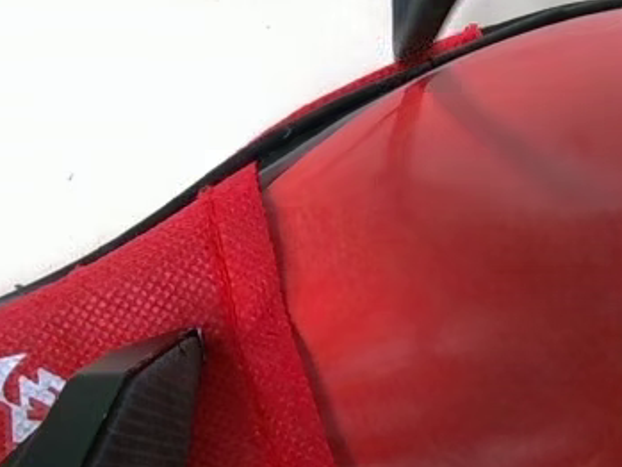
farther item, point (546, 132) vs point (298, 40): point (298, 40)
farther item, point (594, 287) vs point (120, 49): point (120, 49)
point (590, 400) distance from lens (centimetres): 9.6
